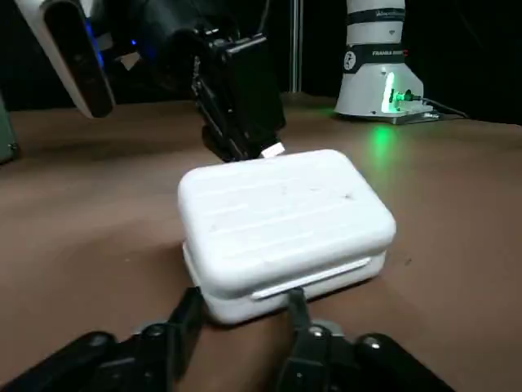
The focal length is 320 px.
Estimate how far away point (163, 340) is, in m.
0.103
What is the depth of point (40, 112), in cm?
96.9
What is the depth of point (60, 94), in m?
1.043
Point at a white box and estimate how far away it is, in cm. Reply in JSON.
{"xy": [276, 224], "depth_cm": 15.5}
